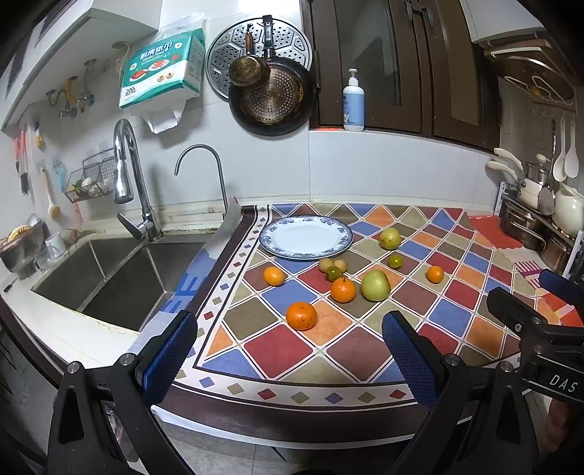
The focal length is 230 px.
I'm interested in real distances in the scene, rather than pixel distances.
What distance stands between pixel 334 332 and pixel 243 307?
147 mm

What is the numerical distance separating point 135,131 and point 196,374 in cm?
74.3

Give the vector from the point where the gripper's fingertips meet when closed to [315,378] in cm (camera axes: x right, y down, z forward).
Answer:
(3.1, 12.0, 10.2)

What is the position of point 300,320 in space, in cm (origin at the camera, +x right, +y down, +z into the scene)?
(1.5, 9.7, 28.9)

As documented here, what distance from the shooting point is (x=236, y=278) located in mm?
415

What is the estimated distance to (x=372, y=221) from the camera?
0.60 metres

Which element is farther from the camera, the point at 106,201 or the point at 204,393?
the point at 106,201

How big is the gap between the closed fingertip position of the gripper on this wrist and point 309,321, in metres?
0.18

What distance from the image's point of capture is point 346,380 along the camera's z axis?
227mm

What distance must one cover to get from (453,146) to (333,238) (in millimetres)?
504

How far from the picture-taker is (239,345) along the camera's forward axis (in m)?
0.28

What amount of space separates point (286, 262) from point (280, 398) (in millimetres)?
280

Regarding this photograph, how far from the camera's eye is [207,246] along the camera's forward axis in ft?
1.64

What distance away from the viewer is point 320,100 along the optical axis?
0.55 m

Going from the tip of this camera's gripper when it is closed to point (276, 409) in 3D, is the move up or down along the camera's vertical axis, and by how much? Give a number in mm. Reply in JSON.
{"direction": "down", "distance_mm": 140}

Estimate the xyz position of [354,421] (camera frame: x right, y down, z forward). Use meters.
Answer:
(0.069, 0.182, 0.177)

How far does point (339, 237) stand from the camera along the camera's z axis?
1.698 feet

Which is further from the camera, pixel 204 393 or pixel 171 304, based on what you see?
pixel 171 304

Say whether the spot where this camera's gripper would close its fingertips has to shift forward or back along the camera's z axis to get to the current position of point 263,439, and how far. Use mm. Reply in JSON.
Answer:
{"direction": "forward", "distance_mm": 36}

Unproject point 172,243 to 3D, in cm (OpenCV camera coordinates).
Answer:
(-34.6, -1.3, 60.2)

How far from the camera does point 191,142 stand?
570mm

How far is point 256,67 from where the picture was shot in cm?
38.2

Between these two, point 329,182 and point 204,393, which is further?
point 329,182

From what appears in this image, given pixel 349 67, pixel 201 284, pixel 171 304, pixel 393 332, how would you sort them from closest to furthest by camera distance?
1. pixel 393 332
2. pixel 171 304
3. pixel 201 284
4. pixel 349 67

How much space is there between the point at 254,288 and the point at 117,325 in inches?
11.45

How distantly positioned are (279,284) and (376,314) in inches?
6.68

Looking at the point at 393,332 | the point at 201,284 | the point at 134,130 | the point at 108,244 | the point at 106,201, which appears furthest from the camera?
the point at 106,201
